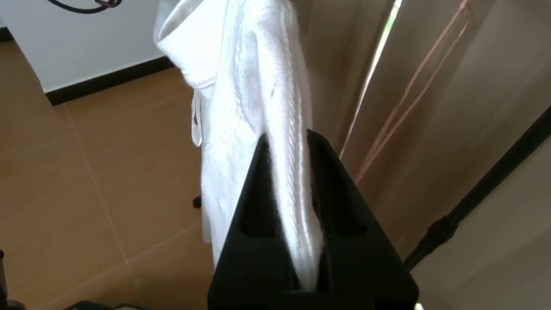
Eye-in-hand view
Straight-line distance, the spot at pixel (418, 86) to the spot at pixel (46, 123), in centimetres? Digits only.
182.8

please estimate depth for the spot at pixel (61, 37)
I need it in centimetres. Digits only.
156.8

From the camera's point of view, which is nearer: the spot at pixel (451, 249) or the spot at pixel (418, 86)?
spot at pixel (418, 86)

So how far away from us is the spot at pixel (46, 123) in this picture, in centimetres? Digits only.
166.6

Next, the distance between the spot at pixel (459, 41) and the spot at pixel (347, 138). I need it in centimetres. Digits only.
53.2

Give me the range from the camera to the spot at pixel (44, 196). I need it in centimetres. Digits only.
138.1

